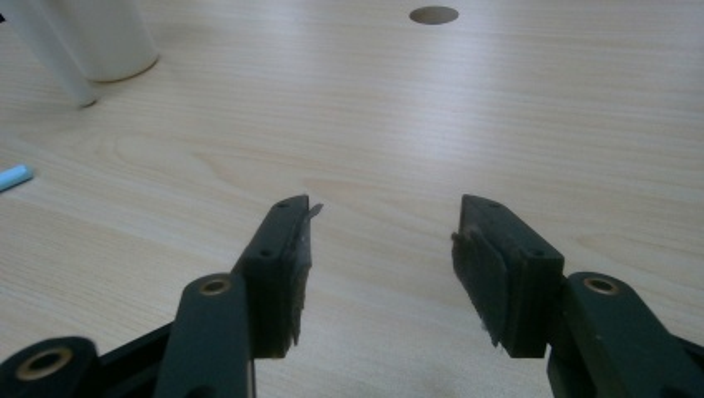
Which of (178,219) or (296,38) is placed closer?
(178,219)

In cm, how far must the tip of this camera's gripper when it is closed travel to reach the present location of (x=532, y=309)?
5.1

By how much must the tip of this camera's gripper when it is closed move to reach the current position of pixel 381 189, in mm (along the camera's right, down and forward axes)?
(8, -12, 93)

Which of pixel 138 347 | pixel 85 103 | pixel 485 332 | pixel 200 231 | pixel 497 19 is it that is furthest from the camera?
pixel 497 19

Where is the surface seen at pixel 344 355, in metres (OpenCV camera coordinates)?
(-0.003, 0.064, 0.146)

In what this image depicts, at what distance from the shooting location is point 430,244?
0.582ft

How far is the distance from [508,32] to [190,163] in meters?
0.292

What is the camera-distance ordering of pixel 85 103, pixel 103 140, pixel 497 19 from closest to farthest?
pixel 103 140, pixel 85 103, pixel 497 19

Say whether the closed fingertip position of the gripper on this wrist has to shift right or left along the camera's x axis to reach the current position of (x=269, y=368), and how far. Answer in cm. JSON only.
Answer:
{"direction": "left", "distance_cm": 4.2}

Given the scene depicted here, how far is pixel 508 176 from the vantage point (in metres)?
0.203

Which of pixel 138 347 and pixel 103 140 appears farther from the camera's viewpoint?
pixel 103 140

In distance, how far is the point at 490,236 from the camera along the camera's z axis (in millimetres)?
82

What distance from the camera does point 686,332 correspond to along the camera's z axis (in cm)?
13.7

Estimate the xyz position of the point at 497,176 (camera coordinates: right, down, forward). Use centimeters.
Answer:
(8.3, -1.3, 20.4)

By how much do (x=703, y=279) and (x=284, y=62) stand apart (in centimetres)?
31.1

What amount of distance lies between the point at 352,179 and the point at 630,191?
0.484ft

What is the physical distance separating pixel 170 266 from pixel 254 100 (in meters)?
0.151

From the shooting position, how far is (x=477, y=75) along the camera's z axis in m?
0.279

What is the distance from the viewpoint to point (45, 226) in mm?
210

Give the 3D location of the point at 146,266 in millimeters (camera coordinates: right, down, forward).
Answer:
(-105, 35, 184)

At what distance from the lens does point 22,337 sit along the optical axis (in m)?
0.164

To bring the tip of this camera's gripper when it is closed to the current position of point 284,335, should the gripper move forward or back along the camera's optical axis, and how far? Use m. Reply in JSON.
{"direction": "back", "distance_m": 0.039}

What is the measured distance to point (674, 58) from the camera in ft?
0.880

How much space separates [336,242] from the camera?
7.23 inches

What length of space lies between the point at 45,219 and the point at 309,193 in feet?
0.523

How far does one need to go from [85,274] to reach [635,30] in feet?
1.429

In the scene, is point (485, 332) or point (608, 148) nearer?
point (485, 332)
